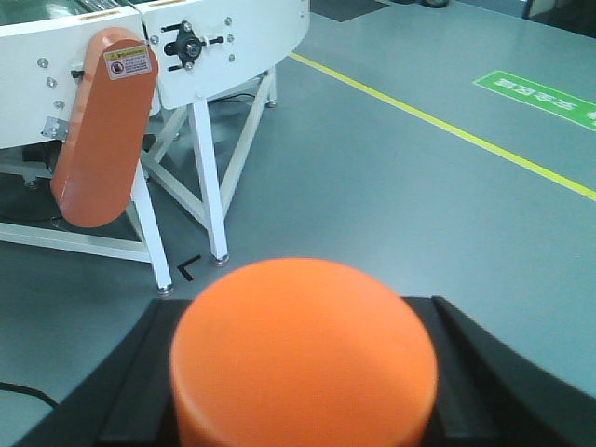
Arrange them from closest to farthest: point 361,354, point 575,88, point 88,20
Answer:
point 361,354 → point 88,20 → point 575,88

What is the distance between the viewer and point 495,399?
9.3 centimetres

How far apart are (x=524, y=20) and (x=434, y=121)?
1678 millimetres

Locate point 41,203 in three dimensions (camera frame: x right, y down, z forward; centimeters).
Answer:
(-98.3, -1.8, 175.6)

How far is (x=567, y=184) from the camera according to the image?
1849mm

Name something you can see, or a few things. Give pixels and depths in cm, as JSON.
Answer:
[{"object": "orange capacitor", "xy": [304, 348], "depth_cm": 7.7}]

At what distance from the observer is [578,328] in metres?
1.33

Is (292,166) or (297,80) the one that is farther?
(297,80)

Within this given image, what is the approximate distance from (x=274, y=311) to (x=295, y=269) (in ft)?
0.04

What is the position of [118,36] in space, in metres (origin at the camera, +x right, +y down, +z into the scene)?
(-0.350, -0.330, 0.891)

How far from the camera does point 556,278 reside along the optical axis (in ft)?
4.83

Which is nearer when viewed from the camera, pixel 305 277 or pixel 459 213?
pixel 305 277

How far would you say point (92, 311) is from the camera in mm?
1386

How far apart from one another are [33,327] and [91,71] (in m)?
0.84

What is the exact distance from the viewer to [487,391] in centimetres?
9.7

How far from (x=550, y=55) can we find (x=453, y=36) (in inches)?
23.80

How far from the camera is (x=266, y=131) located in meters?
2.19

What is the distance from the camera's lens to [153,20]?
0.98m
